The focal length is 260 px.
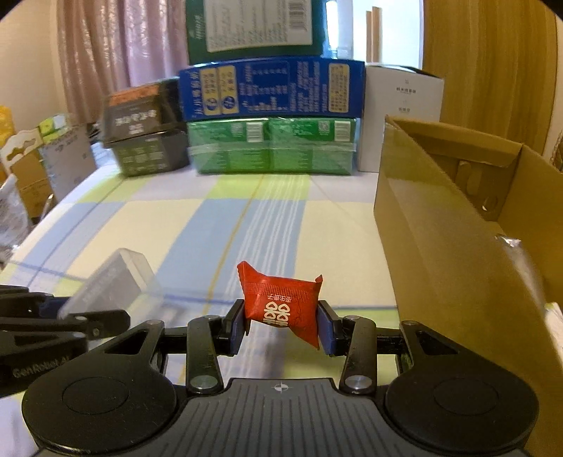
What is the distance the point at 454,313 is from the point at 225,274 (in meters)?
0.199

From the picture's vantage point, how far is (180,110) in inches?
14.92

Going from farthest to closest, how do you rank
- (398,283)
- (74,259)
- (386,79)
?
(386,79) → (74,259) → (398,283)

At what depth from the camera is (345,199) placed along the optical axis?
1.123ft

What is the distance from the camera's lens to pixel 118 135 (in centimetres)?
36.7

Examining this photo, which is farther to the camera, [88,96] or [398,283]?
[88,96]

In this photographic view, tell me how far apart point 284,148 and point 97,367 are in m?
0.366

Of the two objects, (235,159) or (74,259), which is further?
(235,159)

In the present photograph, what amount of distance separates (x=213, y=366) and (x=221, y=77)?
0.376 metres

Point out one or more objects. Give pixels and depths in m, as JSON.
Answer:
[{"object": "open brown cardboard box", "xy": [457, 246], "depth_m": 0.108}]

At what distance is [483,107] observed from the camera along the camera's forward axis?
0.429 meters

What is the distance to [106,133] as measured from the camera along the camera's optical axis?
0.367 meters

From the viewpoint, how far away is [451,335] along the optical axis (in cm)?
10.7

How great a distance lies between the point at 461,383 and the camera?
1.89 inches

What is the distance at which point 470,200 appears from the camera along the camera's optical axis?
27.2 cm

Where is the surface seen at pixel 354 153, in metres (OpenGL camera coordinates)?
(0.113, 0.139, -0.378)

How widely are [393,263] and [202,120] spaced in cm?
33.5

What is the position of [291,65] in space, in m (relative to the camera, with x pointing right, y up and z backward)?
(0.014, 0.241, -0.297)
